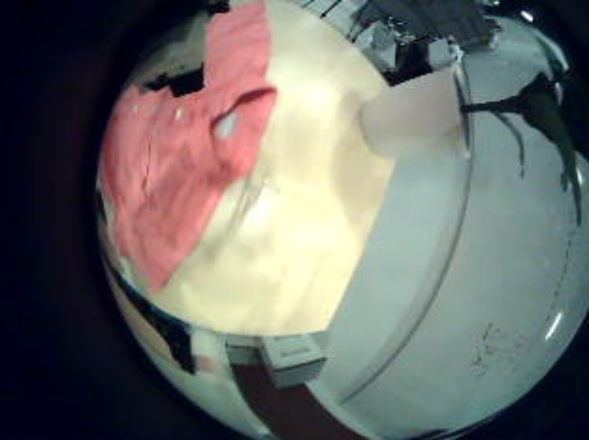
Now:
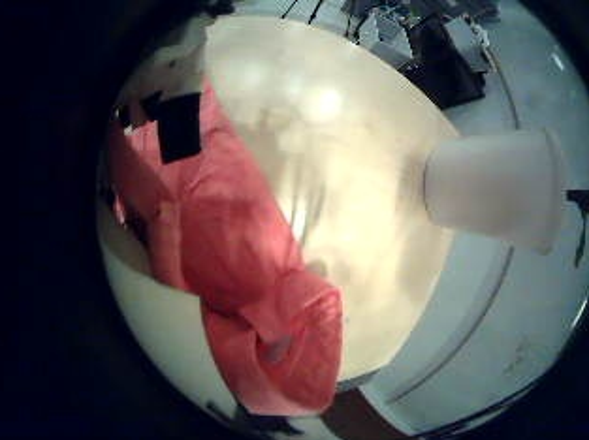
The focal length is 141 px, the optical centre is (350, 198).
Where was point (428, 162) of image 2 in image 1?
[366, 102]
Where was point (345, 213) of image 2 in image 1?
[302, 98]
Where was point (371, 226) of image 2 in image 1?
[317, 115]
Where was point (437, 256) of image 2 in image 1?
[374, 184]
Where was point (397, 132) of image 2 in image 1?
[347, 77]
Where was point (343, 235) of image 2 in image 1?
[297, 110]
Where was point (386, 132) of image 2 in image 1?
[339, 74]
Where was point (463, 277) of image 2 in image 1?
[412, 254]
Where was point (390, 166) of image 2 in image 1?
[337, 90]
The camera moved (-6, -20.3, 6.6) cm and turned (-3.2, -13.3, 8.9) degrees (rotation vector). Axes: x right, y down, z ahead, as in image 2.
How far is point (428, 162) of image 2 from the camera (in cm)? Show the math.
Match in image 1: (366, 102)
Lens distortion: too large to triangulate
Estimated depth ≈ 21.3 cm
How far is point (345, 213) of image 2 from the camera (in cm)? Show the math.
Match in image 1: (302, 98)
Lens distortion: too large to triangulate
Estimated depth ≈ 16.1 cm
